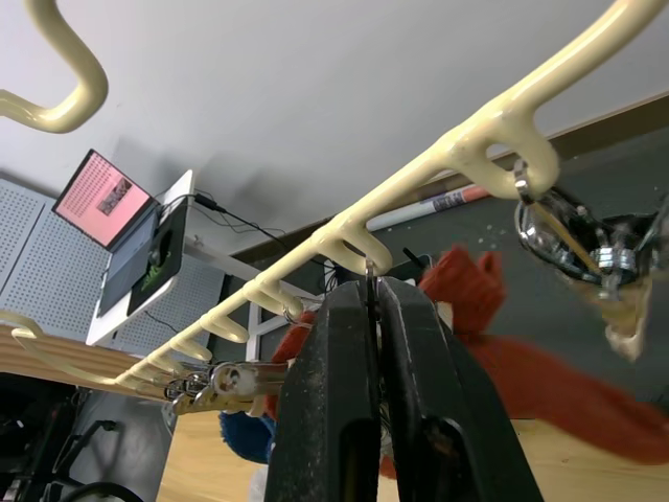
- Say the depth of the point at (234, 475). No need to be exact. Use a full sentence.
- From the lens, the point at (234, 475) is about 50 cm away.
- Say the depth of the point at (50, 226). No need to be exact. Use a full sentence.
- From the lens, the point at (50, 226) is about 136 cm away.
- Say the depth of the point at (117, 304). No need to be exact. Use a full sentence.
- From the lens, the point at (117, 304) is about 107 cm away.
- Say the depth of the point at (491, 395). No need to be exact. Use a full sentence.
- From the lens, the point at (491, 395) is about 6 cm away.
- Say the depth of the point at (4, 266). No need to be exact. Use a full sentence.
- From the lens, the point at (4, 266) is about 127 cm away.
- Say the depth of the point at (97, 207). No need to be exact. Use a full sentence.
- From the lens, the point at (97, 207) is about 119 cm away.
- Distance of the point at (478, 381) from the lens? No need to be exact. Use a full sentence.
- Looking through the camera, the point at (478, 381) is about 6 cm away.
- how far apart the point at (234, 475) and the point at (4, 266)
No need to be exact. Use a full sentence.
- The vector from the point at (234, 475) to the point at (4, 266) has a length of 123 cm.
